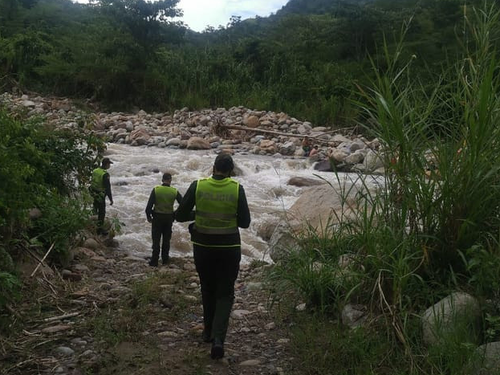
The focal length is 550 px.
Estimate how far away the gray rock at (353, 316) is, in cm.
405.9
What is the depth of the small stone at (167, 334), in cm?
442.2
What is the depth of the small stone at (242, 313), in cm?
502.7
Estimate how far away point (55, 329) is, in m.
4.266
